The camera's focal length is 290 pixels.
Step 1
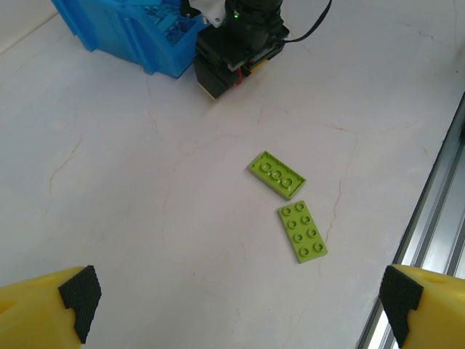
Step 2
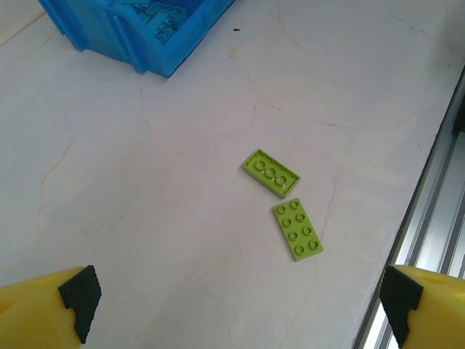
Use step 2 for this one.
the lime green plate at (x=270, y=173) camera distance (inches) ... 13.6
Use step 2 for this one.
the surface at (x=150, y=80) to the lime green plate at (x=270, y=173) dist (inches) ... 9.8
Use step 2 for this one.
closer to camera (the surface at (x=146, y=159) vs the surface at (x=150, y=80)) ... surface at (x=146, y=159)
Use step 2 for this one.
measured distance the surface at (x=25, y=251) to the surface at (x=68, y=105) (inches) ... 8.7
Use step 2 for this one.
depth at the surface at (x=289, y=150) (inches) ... 14.4
